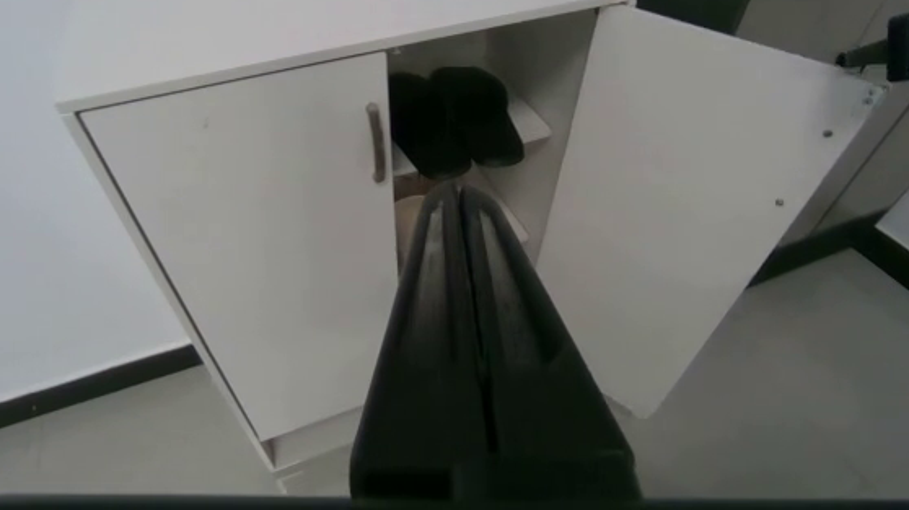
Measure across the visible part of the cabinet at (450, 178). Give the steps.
Actual span ≈ 64.7 cm
Endpoints: (127, 230), (867, 113)
Span in the image = √((867 − 127)² + (230 − 113)²) = 749 px
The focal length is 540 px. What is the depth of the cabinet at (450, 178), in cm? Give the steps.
Distance = focal length × actual span ÷ span in the image = 540 × 64.7 ÷ 749 = 46.6 cm
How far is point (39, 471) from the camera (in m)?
0.945
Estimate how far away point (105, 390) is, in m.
1.026
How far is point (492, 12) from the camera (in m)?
0.461
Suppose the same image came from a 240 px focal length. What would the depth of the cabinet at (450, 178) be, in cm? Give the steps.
Distance = focal length × actual span ÷ span in the image = 240 × 64.7 ÷ 749 = 20.7 cm
